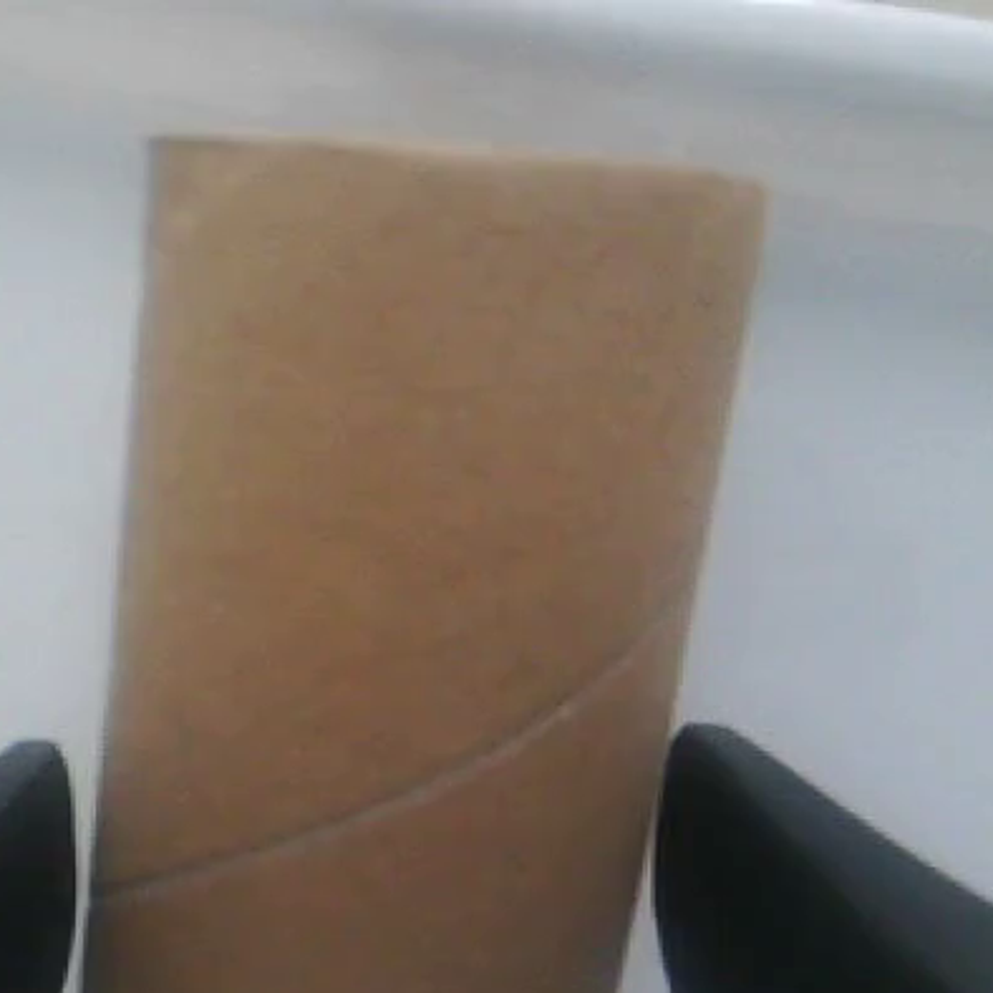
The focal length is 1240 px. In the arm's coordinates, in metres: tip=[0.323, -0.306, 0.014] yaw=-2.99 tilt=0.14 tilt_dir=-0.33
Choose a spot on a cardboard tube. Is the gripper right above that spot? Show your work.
Cardboard tube: pixel (439, 376)
Going straight down, the gripper lands at: (383, 879)
Error right in the image ≈ 0.006 m
Error up in the image ≈ 0.052 m
Image right, in the arm's axes = (cos(yaw), sin(yaw)) = (cos(-2.99), sin(-2.99)) = (-0.989, -0.151)
Image up, in the arm's axes = (-sin(yaw), cos(yaw)) = (0.151, -0.989)
Move = error right × image right + error up × image up = 0.006 × (-0.989, -0.151) + 0.052 × (0.151, -0.989) = (0.002, -0.052) m
New position = tip + move = (0.323, -0.306) + (0.002, -0.052) = (0.325, -0.358) m
Distance to move = √(0.002² + (-0.052)²) = 0.052 m
Lined up (within 0.02 m)? 0.052 ≥ 0.02, so no
